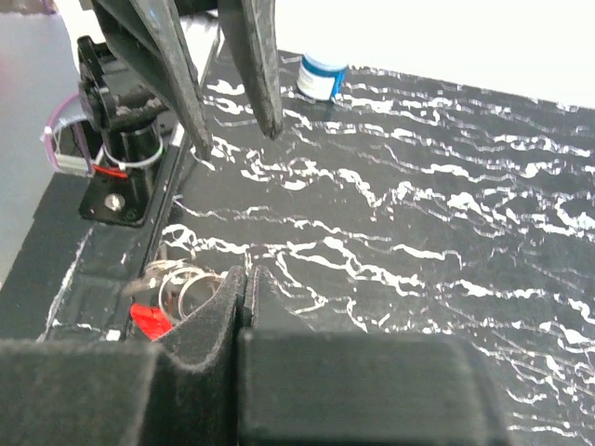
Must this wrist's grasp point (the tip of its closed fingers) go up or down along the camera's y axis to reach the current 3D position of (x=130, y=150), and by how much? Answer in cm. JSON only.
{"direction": "up", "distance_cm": 9.6}

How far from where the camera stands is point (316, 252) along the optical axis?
440 millimetres

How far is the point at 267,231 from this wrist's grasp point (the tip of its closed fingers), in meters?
0.295

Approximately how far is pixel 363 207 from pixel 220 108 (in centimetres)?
23.4

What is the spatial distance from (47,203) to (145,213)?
10.4 centimetres

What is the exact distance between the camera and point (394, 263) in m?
0.452

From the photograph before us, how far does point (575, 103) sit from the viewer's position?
710 millimetres

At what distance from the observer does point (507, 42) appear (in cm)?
66.0

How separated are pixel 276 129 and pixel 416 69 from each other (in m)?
0.604

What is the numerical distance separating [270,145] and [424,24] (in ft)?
1.103

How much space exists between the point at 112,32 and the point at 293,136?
0.376m

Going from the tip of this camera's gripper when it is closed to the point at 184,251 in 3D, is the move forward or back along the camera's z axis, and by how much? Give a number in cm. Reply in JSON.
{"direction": "forward", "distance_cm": 26.2}

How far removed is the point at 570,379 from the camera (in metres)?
0.414

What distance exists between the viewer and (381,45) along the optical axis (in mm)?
671

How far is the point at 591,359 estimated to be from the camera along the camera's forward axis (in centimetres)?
43.3

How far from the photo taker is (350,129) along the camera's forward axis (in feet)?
1.850

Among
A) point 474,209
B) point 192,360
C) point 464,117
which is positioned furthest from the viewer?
point 464,117

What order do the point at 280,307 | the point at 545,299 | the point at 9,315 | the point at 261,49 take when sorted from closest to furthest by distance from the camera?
the point at 280,307
the point at 261,49
the point at 9,315
the point at 545,299

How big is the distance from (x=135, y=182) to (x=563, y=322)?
49.3 cm

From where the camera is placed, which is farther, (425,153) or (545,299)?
(425,153)

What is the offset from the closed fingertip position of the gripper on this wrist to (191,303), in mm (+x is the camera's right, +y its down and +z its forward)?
(-84, 58, 232)

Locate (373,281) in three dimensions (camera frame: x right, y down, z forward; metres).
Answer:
(0.080, 0.062, 0.434)

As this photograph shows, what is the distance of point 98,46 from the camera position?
1.129ft

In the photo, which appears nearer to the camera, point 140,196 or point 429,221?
point 140,196

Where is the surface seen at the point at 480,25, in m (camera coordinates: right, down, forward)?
(0.280, -0.304, 0.640)

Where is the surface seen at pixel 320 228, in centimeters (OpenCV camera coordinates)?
(2.5, 0.6, 46.0)

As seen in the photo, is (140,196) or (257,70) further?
(140,196)
